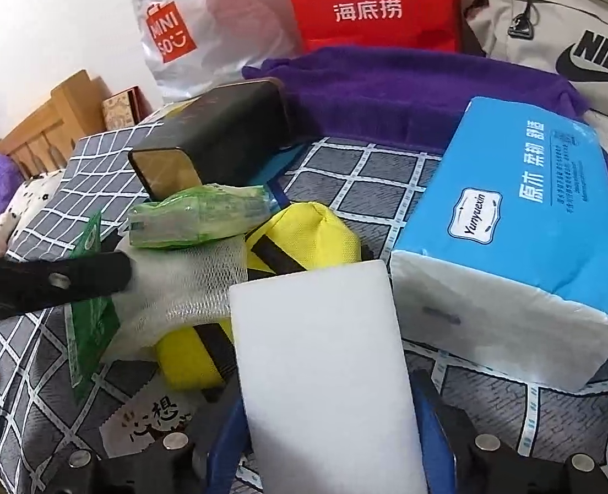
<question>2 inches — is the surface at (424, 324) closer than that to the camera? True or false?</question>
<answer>False</answer>
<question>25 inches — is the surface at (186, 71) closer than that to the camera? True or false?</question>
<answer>True</answer>
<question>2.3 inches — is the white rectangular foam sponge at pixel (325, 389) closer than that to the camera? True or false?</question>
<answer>False</answer>
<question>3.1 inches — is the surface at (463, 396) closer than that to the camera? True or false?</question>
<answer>False</answer>
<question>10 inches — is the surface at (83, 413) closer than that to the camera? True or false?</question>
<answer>True</answer>
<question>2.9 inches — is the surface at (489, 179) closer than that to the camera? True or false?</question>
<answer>False</answer>
